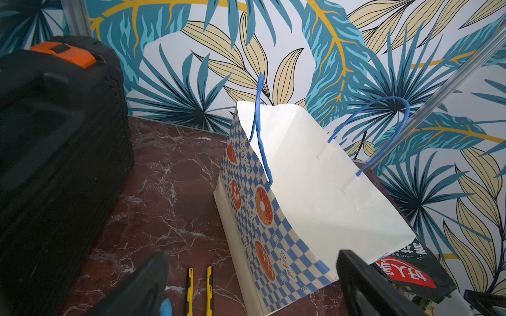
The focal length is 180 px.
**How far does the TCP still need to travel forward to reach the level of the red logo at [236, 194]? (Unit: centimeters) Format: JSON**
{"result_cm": 19.3}

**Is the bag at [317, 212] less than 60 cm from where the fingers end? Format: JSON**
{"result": true}

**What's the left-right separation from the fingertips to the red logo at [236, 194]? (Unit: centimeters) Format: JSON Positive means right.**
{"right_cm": -2.9}

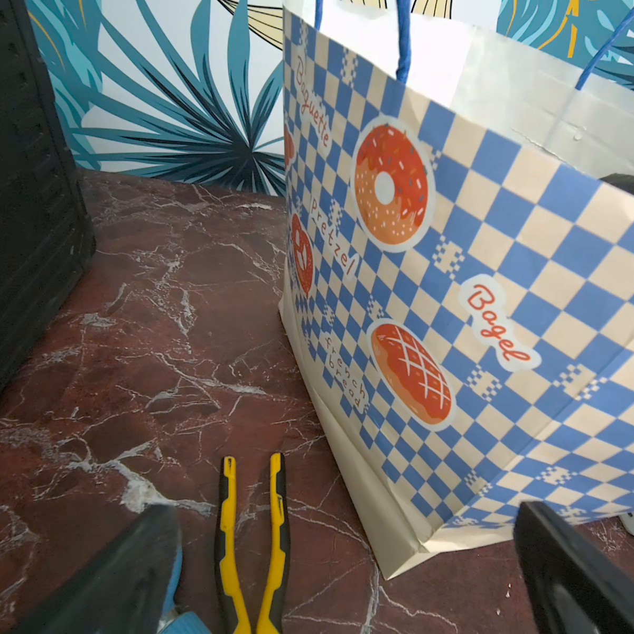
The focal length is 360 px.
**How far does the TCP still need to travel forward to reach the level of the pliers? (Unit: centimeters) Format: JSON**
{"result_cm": 7.0}

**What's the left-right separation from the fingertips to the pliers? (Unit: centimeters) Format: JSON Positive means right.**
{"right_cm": -7.7}

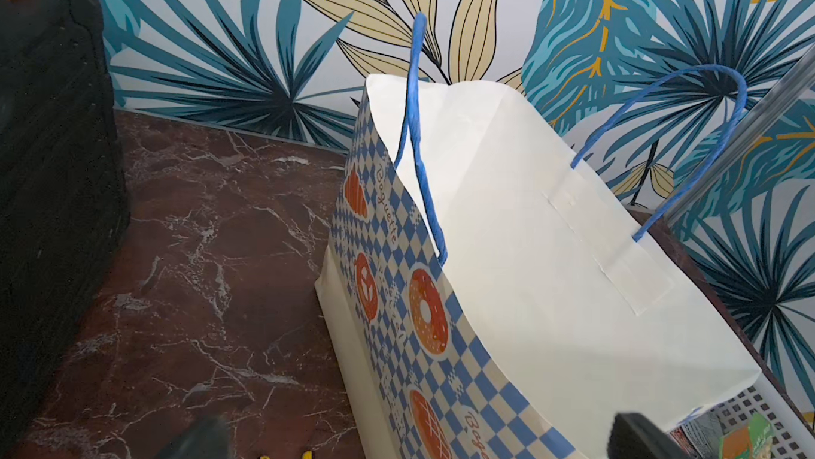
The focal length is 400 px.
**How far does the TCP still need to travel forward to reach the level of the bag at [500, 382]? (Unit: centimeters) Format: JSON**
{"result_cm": 6.8}

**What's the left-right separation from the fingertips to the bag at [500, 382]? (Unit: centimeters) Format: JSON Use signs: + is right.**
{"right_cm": 3.8}

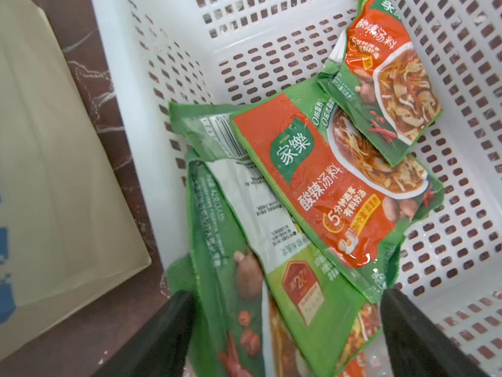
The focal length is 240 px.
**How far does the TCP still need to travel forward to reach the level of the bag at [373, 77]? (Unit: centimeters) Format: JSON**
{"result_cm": 16.0}

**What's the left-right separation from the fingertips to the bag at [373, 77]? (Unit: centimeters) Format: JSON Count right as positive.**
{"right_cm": 7.7}

